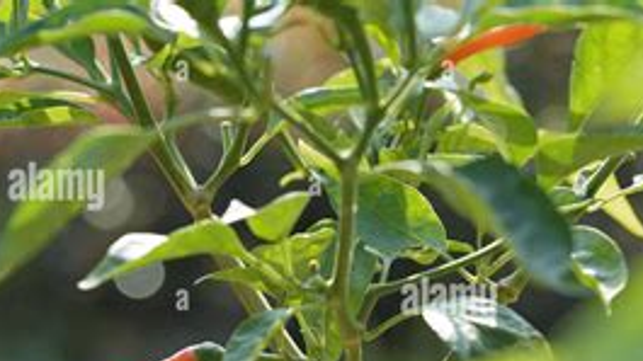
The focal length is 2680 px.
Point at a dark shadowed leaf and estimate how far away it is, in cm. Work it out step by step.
Pixel: (505, 211)
Edges: (399, 163), (578, 287)
Size in the image = sqrt((578 - 399)^2 + (287 - 163)^2) = 218 px
Real size: about 5.5 cm
Depth = focal length * real size / size in the image = 2680 * 5.5 / 218 = 67.6 cm
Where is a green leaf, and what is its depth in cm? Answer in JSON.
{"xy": [57, 214], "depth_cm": 67.3}
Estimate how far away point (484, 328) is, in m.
0.786
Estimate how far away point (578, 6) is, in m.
0.692
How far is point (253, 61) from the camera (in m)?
0.738
